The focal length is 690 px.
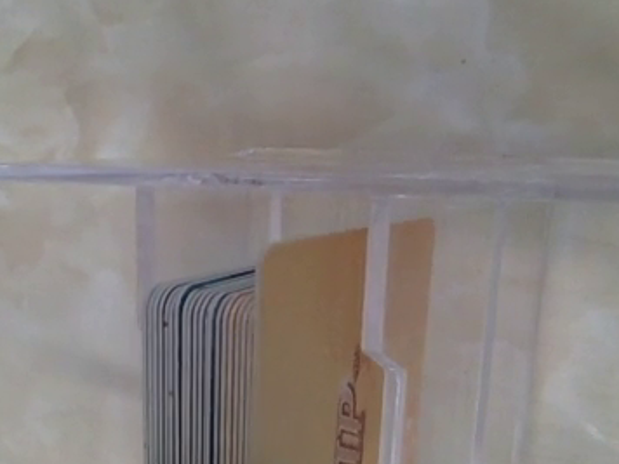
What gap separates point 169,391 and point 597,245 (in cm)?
8.5

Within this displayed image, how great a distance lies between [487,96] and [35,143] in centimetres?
11.2

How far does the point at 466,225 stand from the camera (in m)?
0.14

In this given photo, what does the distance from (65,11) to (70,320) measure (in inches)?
3.11

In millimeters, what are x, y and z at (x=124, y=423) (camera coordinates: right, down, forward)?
(-49, 51, 174)

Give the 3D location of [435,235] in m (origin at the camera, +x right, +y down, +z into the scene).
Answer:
(0.025, 0.001, 0.141)

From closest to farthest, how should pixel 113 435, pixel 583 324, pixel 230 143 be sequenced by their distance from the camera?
pixel 583 324
pixel 230 143
pixel 113 435

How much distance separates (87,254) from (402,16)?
9.5 cm

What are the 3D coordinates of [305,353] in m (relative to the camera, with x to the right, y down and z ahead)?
(-0.001, 0.017, 0.095)

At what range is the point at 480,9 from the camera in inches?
5.27

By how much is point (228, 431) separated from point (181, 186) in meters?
0.09

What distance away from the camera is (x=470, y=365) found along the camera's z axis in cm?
14.1

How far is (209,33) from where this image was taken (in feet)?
0.50

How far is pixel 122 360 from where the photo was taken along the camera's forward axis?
0.17 m

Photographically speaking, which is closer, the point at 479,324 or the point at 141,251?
the point at 479,324

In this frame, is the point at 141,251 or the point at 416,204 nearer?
the point at 416,204

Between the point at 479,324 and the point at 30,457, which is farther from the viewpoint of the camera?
the point at 30,457

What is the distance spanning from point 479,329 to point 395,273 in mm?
20

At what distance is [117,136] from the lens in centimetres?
16.5

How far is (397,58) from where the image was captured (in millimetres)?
140

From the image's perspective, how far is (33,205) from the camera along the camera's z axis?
17.7 cm

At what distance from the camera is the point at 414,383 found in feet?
0.48

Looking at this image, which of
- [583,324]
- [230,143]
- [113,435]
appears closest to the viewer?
[583,324]
